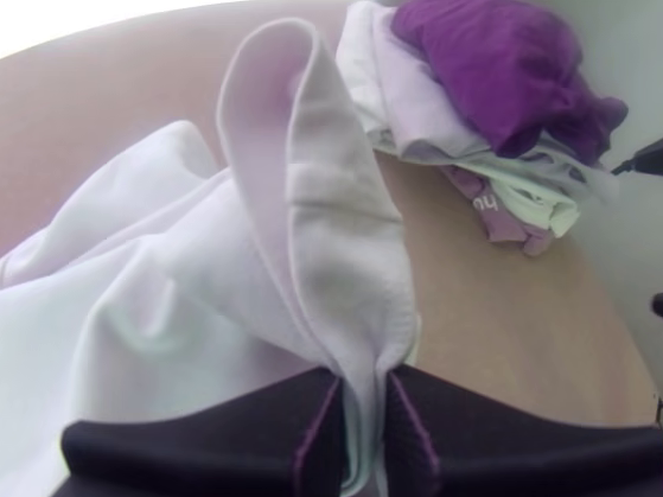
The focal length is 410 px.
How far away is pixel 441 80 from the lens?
30.1 cm

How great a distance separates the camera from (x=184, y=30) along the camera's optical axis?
30.6 centimetres

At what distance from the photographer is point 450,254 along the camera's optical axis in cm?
34.0

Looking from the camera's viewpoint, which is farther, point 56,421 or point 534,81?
point 534,81

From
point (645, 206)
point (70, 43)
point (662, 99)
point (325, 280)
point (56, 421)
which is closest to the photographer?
point (325, 280)

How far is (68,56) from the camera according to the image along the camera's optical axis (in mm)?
239

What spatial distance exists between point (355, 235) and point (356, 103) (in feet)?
0.777

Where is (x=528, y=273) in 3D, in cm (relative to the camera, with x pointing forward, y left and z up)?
(39.0, -20.4, -2.5)

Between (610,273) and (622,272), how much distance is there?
59mm

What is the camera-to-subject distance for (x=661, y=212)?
1.261m

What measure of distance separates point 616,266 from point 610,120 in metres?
1.508

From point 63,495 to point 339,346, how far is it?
0.077 meters

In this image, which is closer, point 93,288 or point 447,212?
point 93,288

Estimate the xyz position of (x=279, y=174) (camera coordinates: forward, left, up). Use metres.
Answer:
(0.117, 0.015, 0.021)

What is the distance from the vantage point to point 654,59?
1015mm

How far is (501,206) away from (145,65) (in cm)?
34.4

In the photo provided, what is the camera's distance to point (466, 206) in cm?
38.2

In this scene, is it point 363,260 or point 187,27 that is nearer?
point 363,260

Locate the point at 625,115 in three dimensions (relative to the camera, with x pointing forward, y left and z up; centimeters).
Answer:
(35.9, -32.9, 15.6)

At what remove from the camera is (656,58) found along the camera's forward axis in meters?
1.005

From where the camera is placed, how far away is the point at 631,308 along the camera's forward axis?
4.882 feet

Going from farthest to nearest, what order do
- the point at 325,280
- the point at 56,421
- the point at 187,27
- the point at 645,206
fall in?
the point at 645,206 > the point at 187,27 > the point at 56,421 > the point at 325,280

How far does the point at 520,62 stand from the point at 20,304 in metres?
0.359
